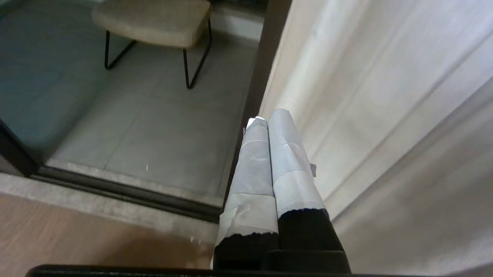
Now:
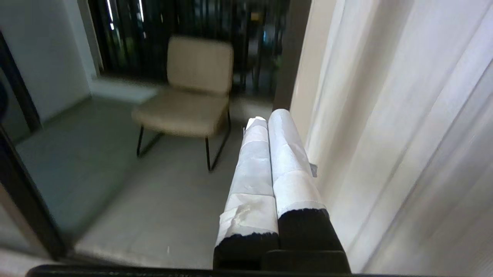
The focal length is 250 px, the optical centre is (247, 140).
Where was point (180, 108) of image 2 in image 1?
[151, 12]
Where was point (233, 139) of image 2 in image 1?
[214, 53]
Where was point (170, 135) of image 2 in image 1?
[143, 43]
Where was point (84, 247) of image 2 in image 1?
[57, 165]
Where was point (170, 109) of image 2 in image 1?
[140, 13]
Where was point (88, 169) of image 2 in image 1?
[49, 81]
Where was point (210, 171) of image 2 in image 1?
[189, 88]
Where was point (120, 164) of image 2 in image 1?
[87, 77]
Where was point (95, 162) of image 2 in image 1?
[56, 74]
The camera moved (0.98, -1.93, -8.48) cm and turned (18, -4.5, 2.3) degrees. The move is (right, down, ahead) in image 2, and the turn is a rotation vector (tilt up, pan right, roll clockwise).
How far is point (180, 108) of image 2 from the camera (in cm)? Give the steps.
Match in image 1: (151, 12)
Lens distortion: small
Without the rotation = (151, 12) rotated by (-18, 4.5, -2.3) degrees = (178, 105)
Parallax in y = 105 − 108 = -3 px, too small to triangulate
Estimated depth ≈ 172.2 cm
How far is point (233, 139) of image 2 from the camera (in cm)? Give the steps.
Match in image 1: (214, 53)
Lens distortion: small
Without the rotation = (214, 53) rotated by (-18, 4.5, -2.3) degrees = (233, 136)
Parallax in y = 136 − 139 = -3 px, too small to triangulate
Estimated depth ≈ 210.6 cm
